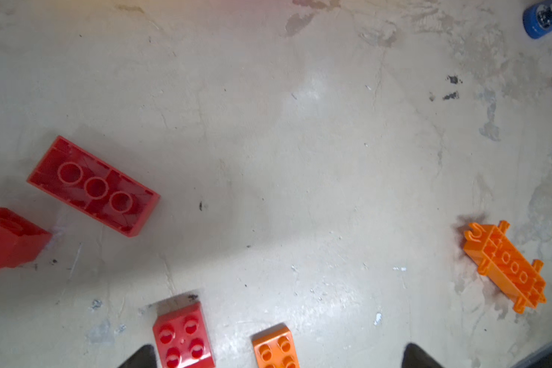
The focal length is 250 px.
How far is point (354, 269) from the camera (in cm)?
23.0
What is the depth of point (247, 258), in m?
0.203
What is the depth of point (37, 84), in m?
0.169
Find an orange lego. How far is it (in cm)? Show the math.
Pixel: (514, 274)
Edge pixels: (471, 223), (541, 303)
Size in pixels = √((541 − 471)² + (303 − 223)²) = 106 px
Physical size ≈ 11.4 cm
Depth = focal length × physical size / size in pixels = 250 × 11.4 / 106 = 26.9 cm
